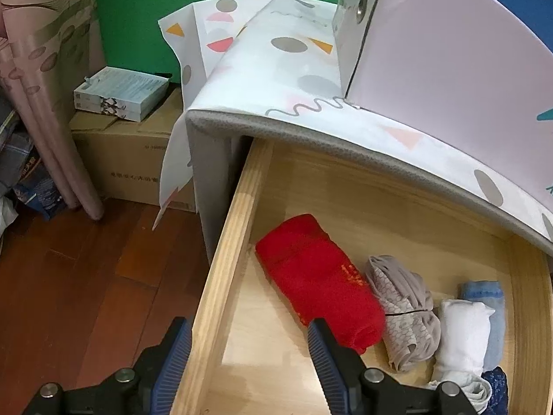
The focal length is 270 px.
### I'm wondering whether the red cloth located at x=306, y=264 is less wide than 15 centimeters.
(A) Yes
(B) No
A

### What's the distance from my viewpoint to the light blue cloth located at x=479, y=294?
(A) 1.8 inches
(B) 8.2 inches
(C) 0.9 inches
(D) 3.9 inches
B

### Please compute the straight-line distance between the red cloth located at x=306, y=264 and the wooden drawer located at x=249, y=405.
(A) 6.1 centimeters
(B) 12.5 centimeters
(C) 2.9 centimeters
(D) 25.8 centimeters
B

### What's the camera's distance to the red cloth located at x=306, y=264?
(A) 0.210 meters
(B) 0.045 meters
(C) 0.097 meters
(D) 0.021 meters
A

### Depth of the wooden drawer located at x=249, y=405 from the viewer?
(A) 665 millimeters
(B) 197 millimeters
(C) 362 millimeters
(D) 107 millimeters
B

